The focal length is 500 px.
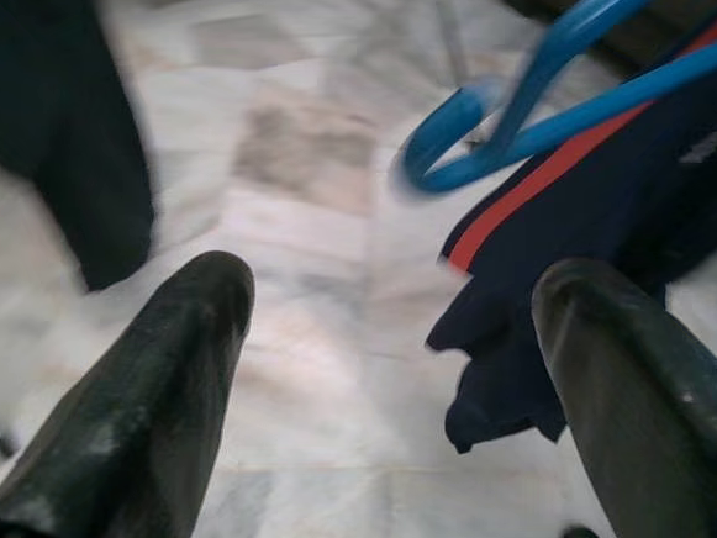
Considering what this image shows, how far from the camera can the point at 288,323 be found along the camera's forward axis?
86.0cm

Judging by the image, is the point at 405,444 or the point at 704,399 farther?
the point at 405,444

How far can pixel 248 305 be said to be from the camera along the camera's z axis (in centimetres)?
9.8

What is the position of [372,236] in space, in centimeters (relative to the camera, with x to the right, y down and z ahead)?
(2.7, -6.4, 96.9)

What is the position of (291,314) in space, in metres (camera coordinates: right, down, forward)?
(-0.117, 0.080, 0.869)

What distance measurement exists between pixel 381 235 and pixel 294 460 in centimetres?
44.4

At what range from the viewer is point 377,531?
71.4cm

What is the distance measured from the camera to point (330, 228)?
0.967 metres

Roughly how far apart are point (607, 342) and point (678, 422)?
0.053 feet

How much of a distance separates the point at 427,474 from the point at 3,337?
2.371ft

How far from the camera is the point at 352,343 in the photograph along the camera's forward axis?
855 millimetres

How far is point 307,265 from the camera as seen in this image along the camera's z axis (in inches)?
36.19

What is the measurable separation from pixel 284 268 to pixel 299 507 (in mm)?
402

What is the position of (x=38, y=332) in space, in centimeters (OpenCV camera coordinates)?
(-53.1, 10.6, 81.1)

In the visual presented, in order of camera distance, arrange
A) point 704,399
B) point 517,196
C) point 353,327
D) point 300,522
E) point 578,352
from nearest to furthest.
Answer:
point 704,399
point 578,352
point 517,196
point 300,522
point 353,327

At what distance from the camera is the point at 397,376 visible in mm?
835

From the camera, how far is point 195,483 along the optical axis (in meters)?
0.071

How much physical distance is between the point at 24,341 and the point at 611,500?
0.940m

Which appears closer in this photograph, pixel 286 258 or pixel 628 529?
pixel 628 529

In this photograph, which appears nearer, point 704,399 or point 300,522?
point 704,399

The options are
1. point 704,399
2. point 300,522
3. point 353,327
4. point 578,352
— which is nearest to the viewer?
point 704,399

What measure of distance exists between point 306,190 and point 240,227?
160 mm

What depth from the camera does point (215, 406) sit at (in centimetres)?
7.7
